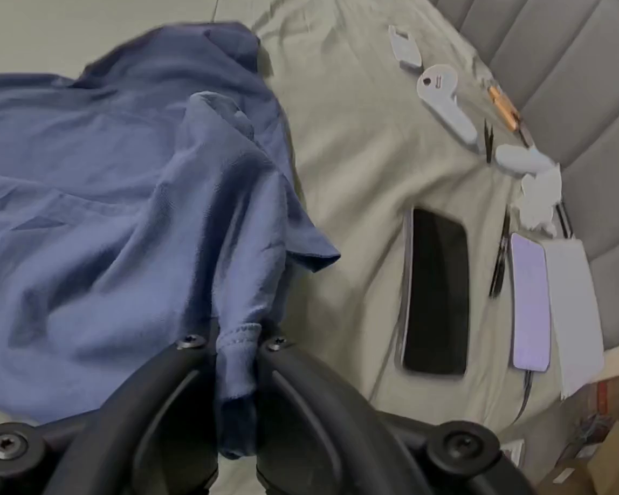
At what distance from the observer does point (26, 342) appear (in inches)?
5.26

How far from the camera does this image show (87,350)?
0.142 m

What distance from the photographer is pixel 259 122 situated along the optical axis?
0.273 m

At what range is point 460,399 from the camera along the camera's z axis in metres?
0.240

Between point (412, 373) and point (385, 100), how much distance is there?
321mm

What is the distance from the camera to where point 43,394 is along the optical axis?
12.4 centimetres

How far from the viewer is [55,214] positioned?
0.548 feet

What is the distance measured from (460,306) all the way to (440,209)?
0.102 m

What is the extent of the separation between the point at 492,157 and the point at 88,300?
508mm

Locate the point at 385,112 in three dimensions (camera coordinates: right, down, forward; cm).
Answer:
(10.2, -16.4, 35.7)

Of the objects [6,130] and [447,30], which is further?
[447,30]

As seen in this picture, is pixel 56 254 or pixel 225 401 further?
pixel 56 254

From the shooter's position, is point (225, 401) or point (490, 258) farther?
point (490, 258)

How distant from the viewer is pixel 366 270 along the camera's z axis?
25.4 cm

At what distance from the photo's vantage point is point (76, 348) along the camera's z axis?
14.1 cm

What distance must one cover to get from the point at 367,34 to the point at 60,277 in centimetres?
56.4

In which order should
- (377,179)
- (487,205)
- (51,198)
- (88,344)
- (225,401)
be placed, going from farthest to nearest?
(487,205) > (377,179) > (51,198) > (88,344) > (225,401)

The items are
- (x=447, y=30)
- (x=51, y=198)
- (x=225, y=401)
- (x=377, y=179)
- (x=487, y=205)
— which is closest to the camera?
(x=225, y=401)

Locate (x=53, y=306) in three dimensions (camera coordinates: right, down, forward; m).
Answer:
(-0.159, 0.046, 0.148)

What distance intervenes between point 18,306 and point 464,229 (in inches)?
15.61

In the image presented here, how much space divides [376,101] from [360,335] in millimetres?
285

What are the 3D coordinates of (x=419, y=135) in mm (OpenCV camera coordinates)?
(145, -133, 359)

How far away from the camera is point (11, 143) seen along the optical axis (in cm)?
16.8
